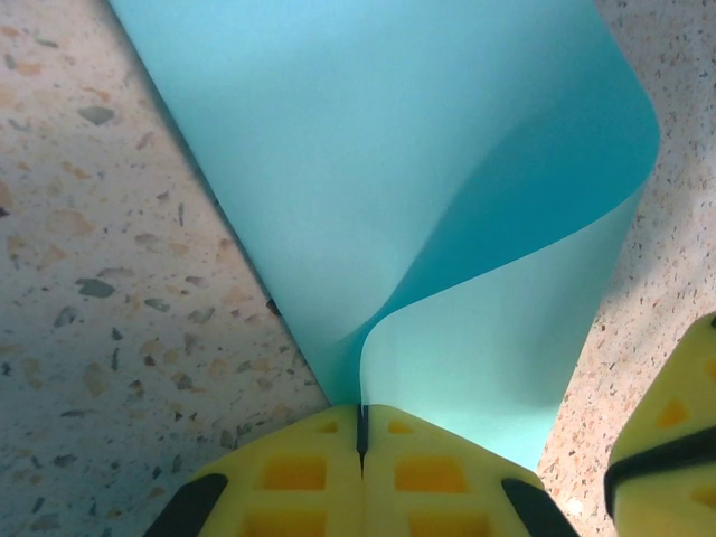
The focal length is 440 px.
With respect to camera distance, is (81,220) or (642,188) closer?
(81,220)

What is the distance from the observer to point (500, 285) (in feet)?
0.36

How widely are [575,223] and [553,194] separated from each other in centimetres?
1.4

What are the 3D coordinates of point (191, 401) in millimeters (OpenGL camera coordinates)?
(-30, -24, -77)

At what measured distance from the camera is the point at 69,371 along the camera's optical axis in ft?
0.22

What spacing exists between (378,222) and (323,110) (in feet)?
0.08

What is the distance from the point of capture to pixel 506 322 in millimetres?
114

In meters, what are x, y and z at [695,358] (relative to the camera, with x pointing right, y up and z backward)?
(0.064, -0.017, -0.082)

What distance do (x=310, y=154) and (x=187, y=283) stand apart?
3.2cm

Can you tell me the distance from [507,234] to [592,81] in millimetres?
51

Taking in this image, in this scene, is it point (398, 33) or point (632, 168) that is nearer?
point (398, 33)

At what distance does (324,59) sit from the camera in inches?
3.19

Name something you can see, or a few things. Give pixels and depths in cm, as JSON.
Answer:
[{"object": "tabletop", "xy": [102, 280], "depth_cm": 6.8}]

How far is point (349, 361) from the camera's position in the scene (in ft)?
0.30

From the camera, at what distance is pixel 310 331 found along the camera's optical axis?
0.09 metres

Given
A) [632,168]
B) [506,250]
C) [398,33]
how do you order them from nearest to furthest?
[398,33] → [506,250] → [632,168]

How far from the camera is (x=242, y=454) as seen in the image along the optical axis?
0.224ft

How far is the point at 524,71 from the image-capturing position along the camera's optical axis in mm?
107
